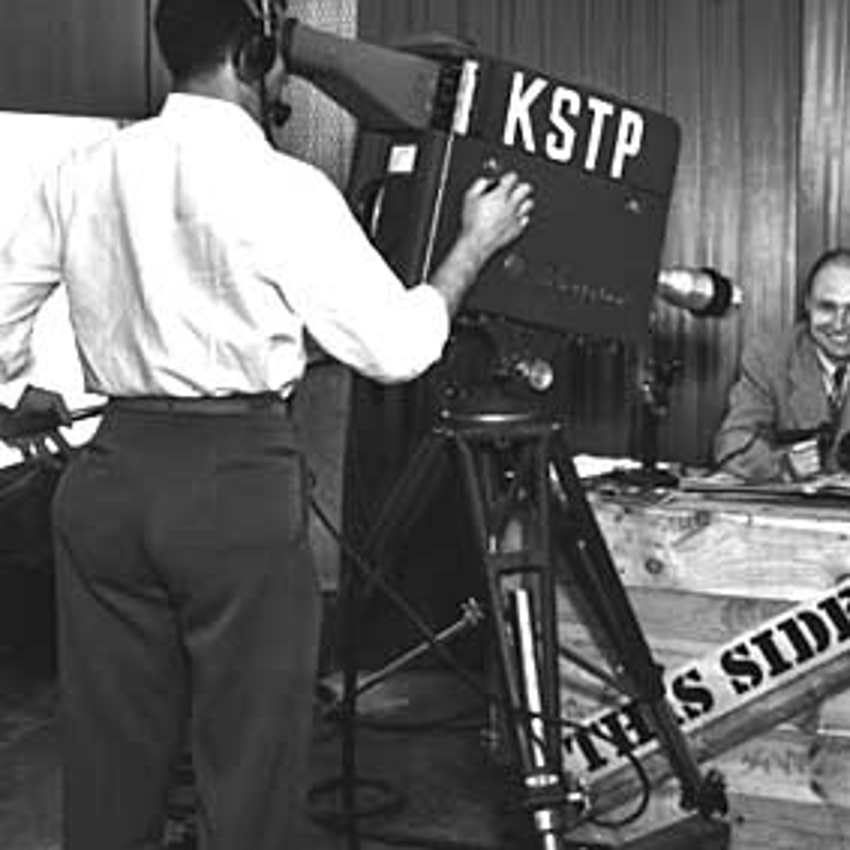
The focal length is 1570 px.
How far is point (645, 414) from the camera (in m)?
3.03
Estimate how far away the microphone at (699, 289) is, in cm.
287.7
